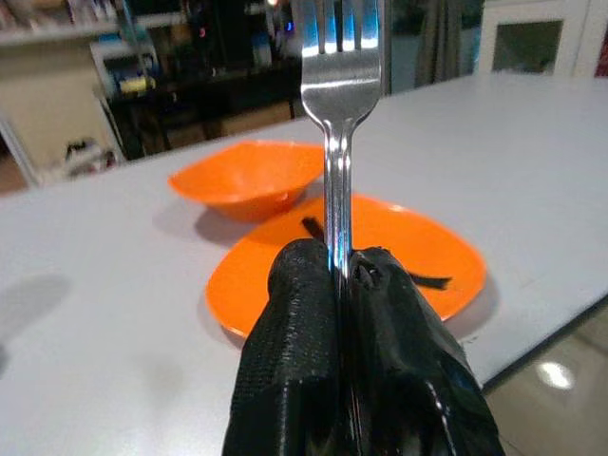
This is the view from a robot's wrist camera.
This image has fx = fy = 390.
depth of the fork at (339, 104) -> I'd estimate 4.4 in.
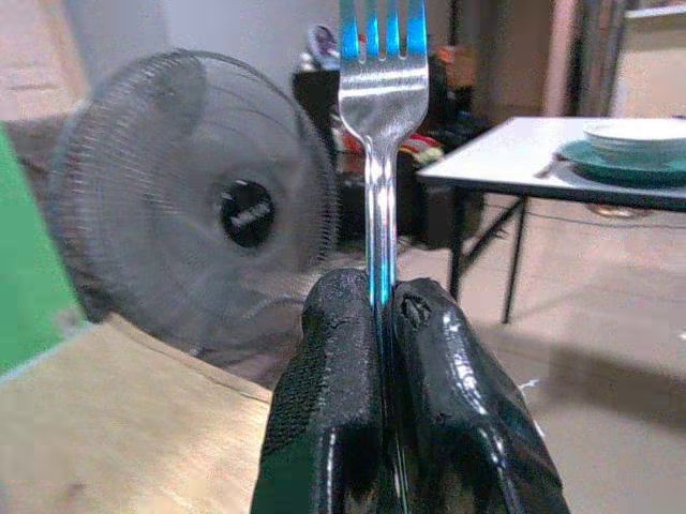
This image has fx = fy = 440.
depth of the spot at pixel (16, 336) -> I'd estimate 15.9 in.
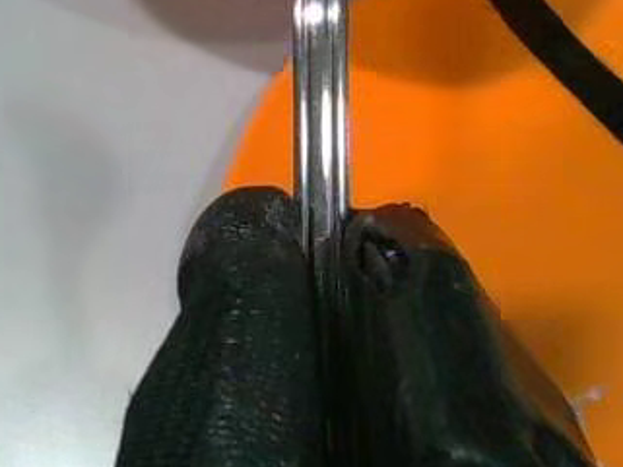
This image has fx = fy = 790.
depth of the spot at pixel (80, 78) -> I'd estimate 10.5 in.
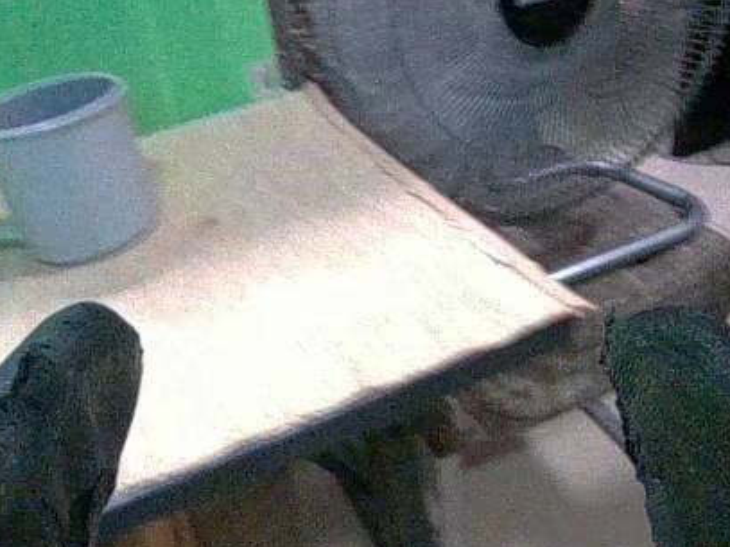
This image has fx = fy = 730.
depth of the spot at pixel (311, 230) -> I'd estimate 14.5 in.
